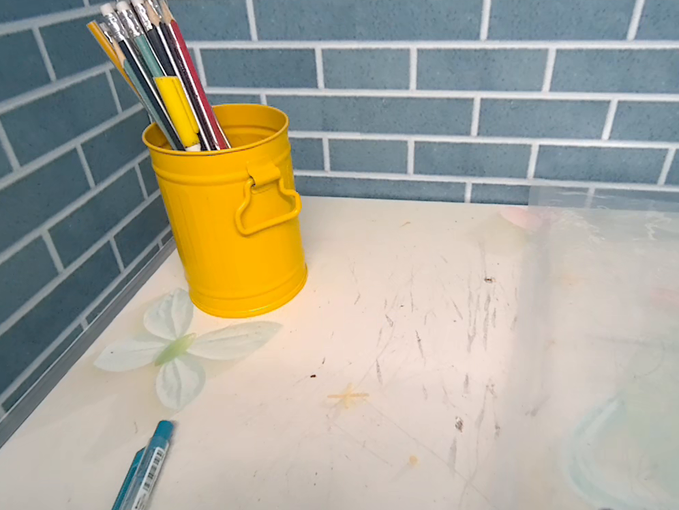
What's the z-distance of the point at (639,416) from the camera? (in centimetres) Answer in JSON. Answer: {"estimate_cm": 24}
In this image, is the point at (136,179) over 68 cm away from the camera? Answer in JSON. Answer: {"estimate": false}
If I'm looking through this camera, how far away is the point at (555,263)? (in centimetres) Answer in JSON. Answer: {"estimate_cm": 36}
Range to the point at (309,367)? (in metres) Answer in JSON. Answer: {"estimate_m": 0.30}
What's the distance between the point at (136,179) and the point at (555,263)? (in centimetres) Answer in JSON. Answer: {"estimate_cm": 40}
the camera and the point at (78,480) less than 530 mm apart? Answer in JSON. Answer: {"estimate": true}
